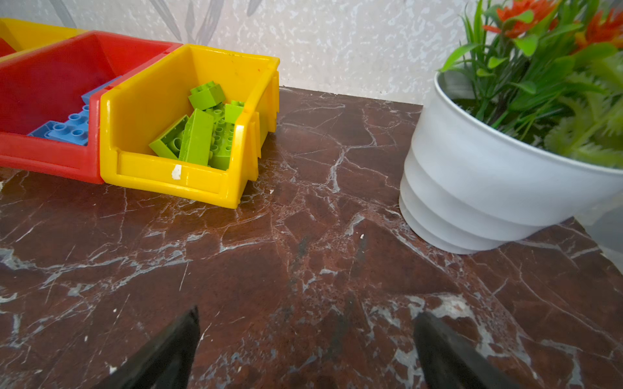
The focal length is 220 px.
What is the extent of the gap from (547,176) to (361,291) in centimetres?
13.2

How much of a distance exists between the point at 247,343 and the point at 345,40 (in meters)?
0.413

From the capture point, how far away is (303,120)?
33.0cm

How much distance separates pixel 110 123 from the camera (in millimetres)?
180

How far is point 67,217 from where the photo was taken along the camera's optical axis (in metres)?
0.198

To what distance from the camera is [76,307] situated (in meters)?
0.153

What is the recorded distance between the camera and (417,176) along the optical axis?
0.185 metres

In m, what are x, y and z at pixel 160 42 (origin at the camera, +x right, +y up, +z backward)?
(-0.177, 0.177, -0.271)

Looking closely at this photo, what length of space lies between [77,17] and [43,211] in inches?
15.57

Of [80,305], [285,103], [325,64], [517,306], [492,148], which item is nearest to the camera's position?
[492,148]

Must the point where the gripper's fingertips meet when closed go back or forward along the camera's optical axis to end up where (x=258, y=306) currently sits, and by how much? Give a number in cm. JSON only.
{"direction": "forward", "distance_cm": 6.9}

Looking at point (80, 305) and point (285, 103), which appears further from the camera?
point (285, 103)

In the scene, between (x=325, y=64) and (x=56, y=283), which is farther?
(x=325, y=64)

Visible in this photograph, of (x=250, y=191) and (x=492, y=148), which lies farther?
(x=250, y=191)

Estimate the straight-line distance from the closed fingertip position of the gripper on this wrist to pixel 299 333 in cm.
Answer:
7.2

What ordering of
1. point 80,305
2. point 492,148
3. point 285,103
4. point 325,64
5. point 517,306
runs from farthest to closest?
point 325,64
point 285,103
point 517,306
point 80,305
point 492,148

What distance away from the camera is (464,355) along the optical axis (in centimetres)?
6.8

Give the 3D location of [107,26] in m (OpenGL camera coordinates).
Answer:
(-0.350, 0.283, -0.392)

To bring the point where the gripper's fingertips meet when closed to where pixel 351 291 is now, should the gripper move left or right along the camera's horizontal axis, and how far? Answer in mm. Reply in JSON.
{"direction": "right", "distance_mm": 38}

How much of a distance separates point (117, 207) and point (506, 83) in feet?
1.058

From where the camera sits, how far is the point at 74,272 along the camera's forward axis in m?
0.168

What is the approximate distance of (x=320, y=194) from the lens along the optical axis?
0.239 metres

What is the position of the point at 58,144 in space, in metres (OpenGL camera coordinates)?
(-0.213, 0.042, -0.190)

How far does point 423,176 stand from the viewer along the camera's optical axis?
0.178 meters

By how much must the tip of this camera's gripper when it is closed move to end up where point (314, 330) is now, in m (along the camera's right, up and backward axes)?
(0.007, -0.040, -0.062)

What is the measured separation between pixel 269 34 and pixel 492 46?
0.335 m

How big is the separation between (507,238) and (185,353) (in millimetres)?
218
